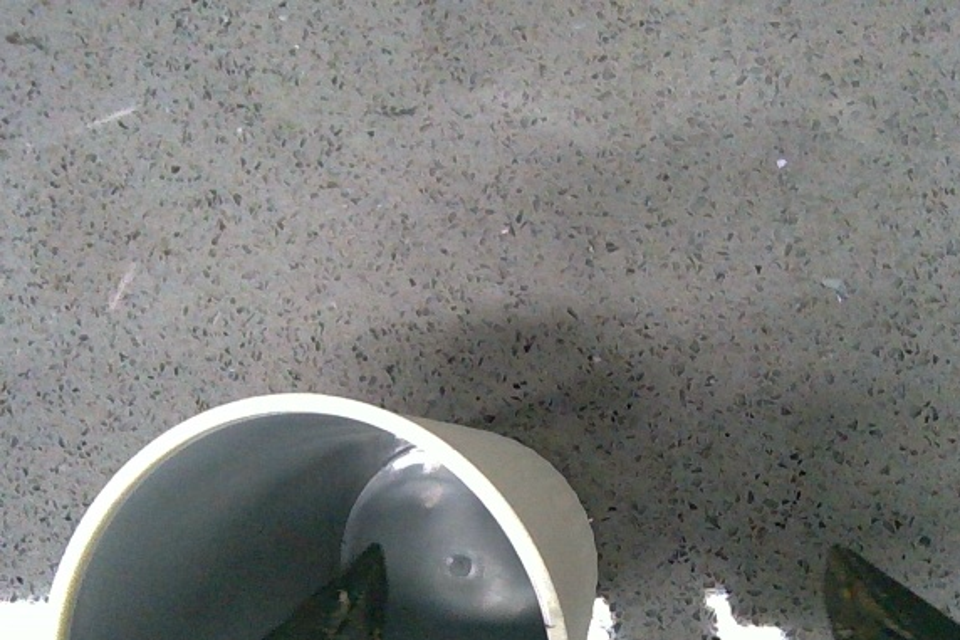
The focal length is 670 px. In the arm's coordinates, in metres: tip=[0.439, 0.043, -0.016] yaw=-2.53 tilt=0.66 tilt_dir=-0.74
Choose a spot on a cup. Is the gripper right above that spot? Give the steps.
Cup: pixel (219, 555)
Where the gripper would land: (590, 561)
Gap right in the image: about -0.074 m
Gap up in the image: about -0.003 m
Image right, in the arm's axes = (cos(yaw), sin(yaw)) = (cos(-2.53), sin(-2.53)) = (-0.819, -0.574)
Image up, in the arm's axes = (-sin(yaw), cos(yaw)) = (0.574, -0.819)
Move = gap right * image right + gap up * image up = -0.074 * (-0.819, -0.574) + (-0.003) * (0.574, -0.819) = (0.059, 0.045) m
Goal = tip + move = (0.439, 0.043) + (0.059, 0.045) = (0.498, 0.088) m
Length of the move = sqrt(0.059^2 + 0.045^2) = 0.074 m
Lined up (within 0.02 m)? 0.074 >= 0.02, so no
